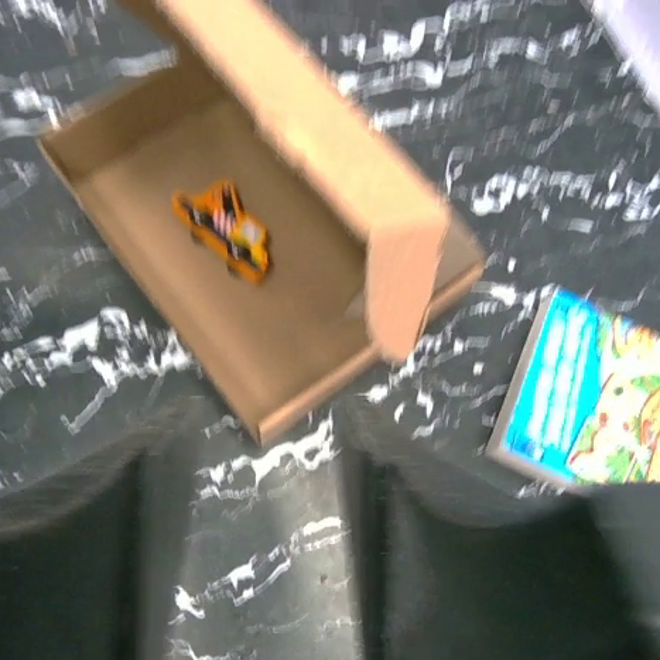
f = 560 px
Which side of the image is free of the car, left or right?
right
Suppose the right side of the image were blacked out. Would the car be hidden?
no
